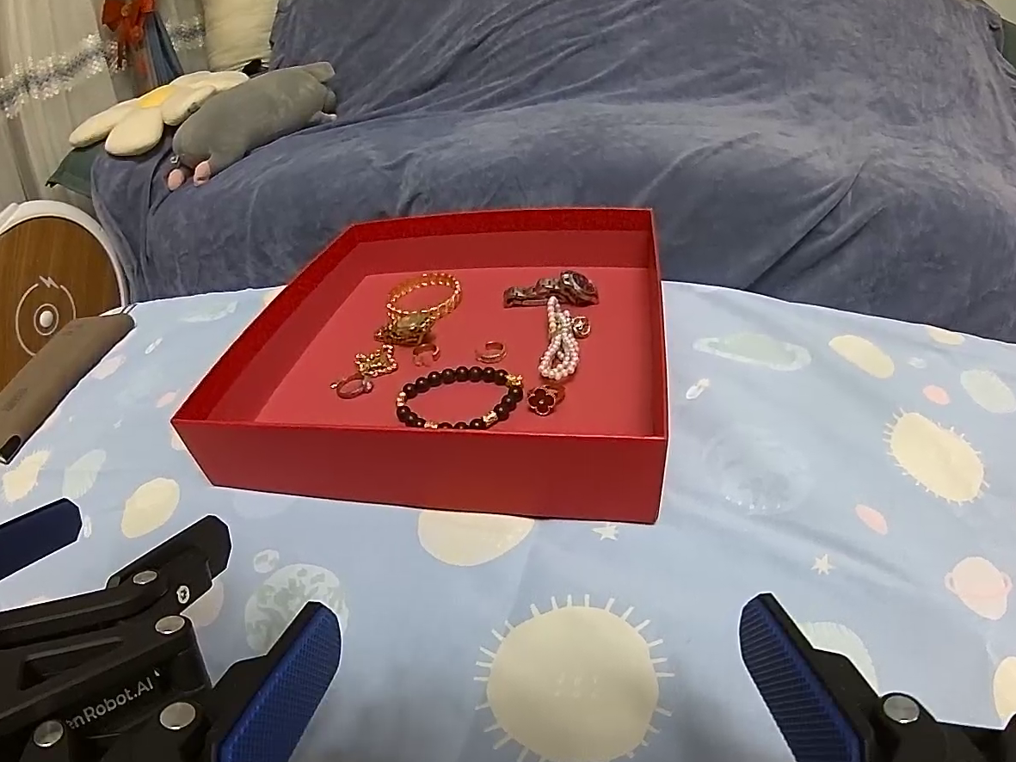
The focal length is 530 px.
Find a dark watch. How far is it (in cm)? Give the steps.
Position in the image: (555, 291)
Opposite edges: (506, 289), (597, 288)
Size in pixels = √((597 − 506)² + (289 − 288)²) = 91 px
True size ≈ 6.1 cm
Depth = focal length × true size / size in pixels = 530 × 6.1 / 91 = 35.5 cm
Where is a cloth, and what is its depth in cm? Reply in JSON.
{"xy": [924, 495], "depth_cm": 21.3}
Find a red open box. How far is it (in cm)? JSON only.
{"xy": [415, 479], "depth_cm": 22.2}
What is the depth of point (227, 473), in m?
0.247
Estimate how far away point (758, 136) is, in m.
0.673
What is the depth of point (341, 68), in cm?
108.9
